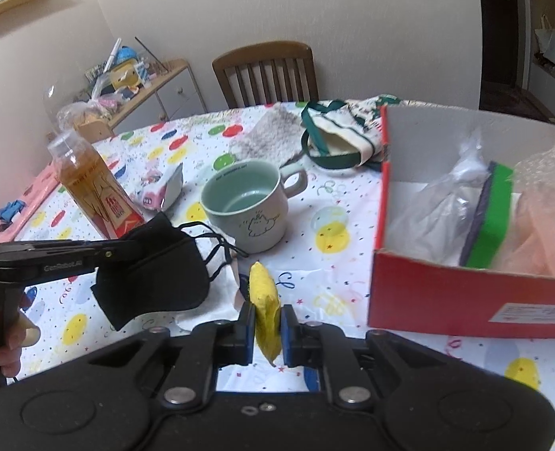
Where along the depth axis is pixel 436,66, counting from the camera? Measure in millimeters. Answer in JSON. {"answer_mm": 966}
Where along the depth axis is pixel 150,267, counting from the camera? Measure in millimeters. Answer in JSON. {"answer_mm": 240}
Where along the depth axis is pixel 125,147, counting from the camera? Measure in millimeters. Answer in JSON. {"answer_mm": 670}
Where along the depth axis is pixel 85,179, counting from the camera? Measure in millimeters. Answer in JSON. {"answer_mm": 312}
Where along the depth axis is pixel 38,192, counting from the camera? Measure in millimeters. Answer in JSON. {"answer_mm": 663}
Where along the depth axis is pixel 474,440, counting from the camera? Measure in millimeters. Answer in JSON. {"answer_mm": 34}
